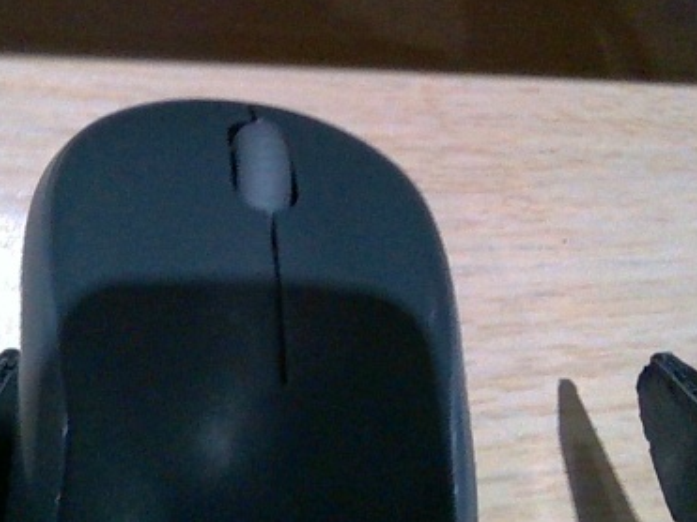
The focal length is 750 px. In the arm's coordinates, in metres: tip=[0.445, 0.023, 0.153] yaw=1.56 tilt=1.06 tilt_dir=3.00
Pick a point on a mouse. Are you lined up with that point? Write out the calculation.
Mouse: at (239, 414)
Going straight down, the gripper lands at: (325, 383)
Offset right in the image ≈ -0.016 m
Offset up in the image ≈ -0.010 m
Image right, in the arm's axes = (cos(yaw), sin(yaw)) = (cos(1.56), sin(1.56)) = (0.011, 1.000)
Image up, in the arm's axes = (-sin(yaw), cos(yaw)) = (-1.000, 0.011)
Move = offset right × image right + offset up × image up = -0.016 × (0.011, 1.000) + (-0.010) × (-1.000, 0.011) = (0.010, -0.016) m
New position = tip + move = (0.445, 0.023) + (0.010, -0.016) = (0.455, 0.007) m
Length of the move = √(0.010² + (-0.016)²) = 0.019 m
Lined up (within 0.02 m)? 0.019 < 0.02, so yes
